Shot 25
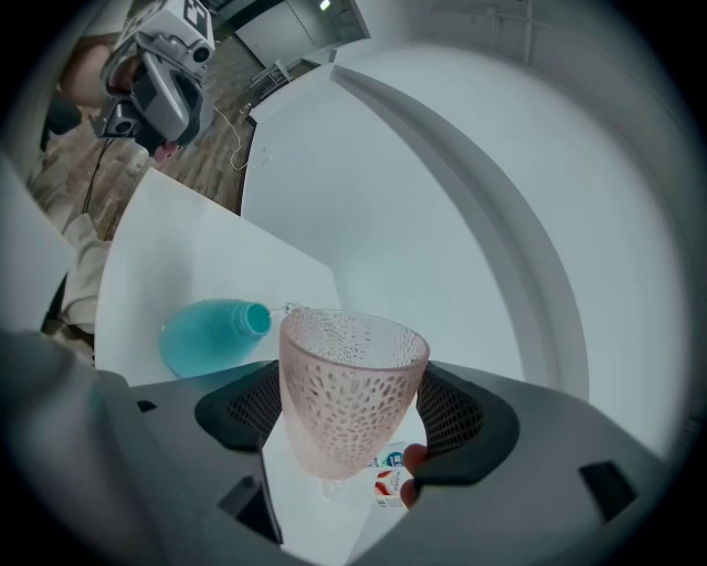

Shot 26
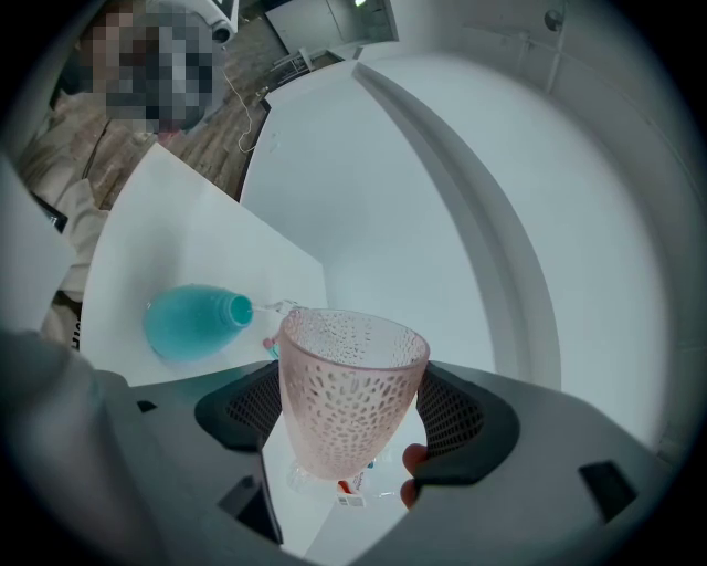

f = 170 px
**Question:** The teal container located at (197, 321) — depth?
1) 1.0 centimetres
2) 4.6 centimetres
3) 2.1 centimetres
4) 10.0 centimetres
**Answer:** 4

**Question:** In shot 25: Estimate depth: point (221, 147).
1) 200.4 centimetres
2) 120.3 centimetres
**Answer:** 2

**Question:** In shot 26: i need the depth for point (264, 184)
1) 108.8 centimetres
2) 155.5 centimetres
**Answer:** 1

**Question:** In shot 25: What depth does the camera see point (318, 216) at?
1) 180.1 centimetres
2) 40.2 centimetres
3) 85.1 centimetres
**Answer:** 3

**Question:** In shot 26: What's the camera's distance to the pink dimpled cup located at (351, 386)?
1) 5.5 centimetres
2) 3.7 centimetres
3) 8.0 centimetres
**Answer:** 1

